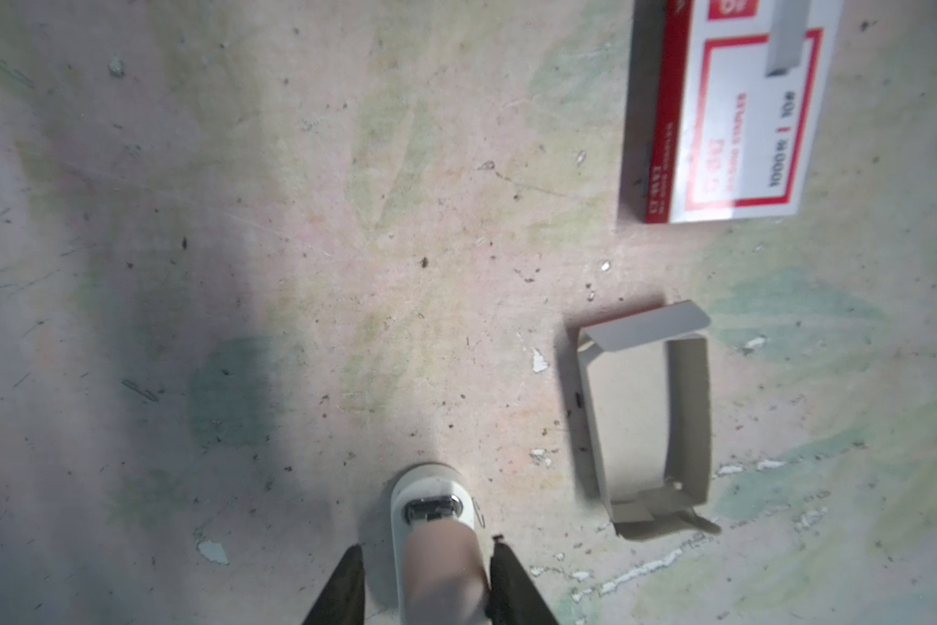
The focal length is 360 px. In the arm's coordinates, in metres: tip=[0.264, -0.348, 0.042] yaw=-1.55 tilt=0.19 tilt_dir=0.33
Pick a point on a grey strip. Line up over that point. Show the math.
Grey strip: at (787, 39)
Spot straight below the gripper: (422, 561)
Error right in the image ~ 0.076 m
Error up in the image ~ 0.112 m
Image right, in the arm's axes = (cos(yaw), sin(yaw)) = (cos(-1.55), sin(-1.55)) = (0.021, -1.000)
Image up, in the arm's axes = (-sin(yaw), cos(yaw)) = (1.000, 0.021)
Move = error right * image right + error up * image up = 0.076 * (0.021, -1.000) + 0.112 * (1.000, 0.021) = (0.114, -0.074) m
Target = tip + move = (0.264, -0.348) + (0.114, -0.074) = (0.378, -0.422) m
Distance to move = sqrt(0.114**2 + (-0.074)**2) = 0.136 m
Lined up before the move (within 0.02 m)? 0.136 >= 0.02, so no
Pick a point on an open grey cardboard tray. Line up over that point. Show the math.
Open grey cardboard tray: at (685, 391)
Spot straight below the gripper: (422, 561)
Error right in the image ~ 0.079 m
Error up in the image ~ 0.034 m
Image right, in the arm's axes = (cos(yaw), sin(yaw)) = (cos(-1.55), sin(-1.55)) = (0.021, -1.000)
Image up, in the arm's axes = (-sin(yaw), cos(yaw)) = (1.000, 0.021)
Move = error right * image right + error up * image up = 0.079 * (0.021, -1.000) + 0.034 * (1.000, 0.021) = (0.036, -0.078) m
Target = tip + move = (0.264, -0.348) + (0.036, -0.078) = (0.300, -0.426) m
Distance to move = sqrt(0.036**2 + (-0.078)**2) = 0.086 m
Lined up before the move (within 0.02 m)? 0.086 >= 0.02, so no
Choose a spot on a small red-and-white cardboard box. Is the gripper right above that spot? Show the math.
Small red-and-white cardboard box: at (732, 122)
Spot straight below the gripper: (422, 561)
Error right in the image ~ 0.069 m
Error up in the image ~ 0.099 m
Image right, in the arm's axes = (cos(yaw), sin(yaw)) = (cos(-1.55), sin(-1.55)) = (0.021, -1.000)
Image up, in the arm's axes = (-sin(yaw), cos(yaw)) = (1.000, 0.021)
Move = error right * image right + error up * image up = 0.069 * (0.021, -1.000) + 0.099 * (1.000, 0.021) = (0.100, -0.067) m
Target = tip + move = (0.264, -0.348) + (0.100, -0.067) = (0.364, -0.415) m
Distance to move = sqrt(0.100**2 + (-0.067)**2) = 0.120 m
Lined up (within 0.02 m)? 0.120 >= 0.02, so no
